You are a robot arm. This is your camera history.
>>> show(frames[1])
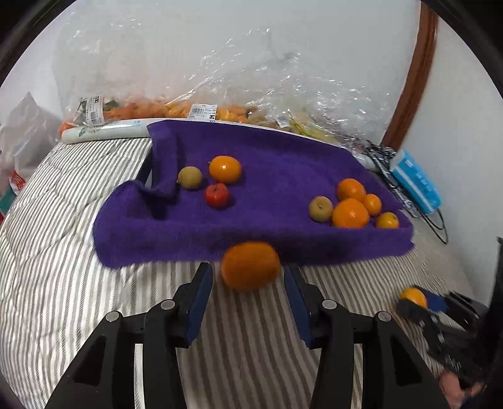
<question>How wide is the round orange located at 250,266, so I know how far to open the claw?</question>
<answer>~41 millimetres</answer>
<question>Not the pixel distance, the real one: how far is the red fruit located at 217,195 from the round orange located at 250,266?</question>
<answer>~82 millimetres</answer>
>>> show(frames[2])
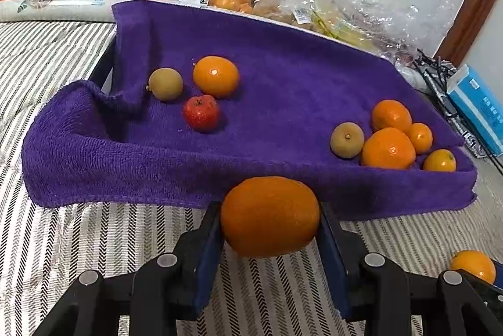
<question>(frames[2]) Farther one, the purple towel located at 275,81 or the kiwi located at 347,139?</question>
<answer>the purple towel</answer>
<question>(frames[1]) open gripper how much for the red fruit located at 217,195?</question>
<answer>~24 millimetres</answer>
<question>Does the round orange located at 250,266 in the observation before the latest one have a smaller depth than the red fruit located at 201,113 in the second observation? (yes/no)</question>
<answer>yes</answer>
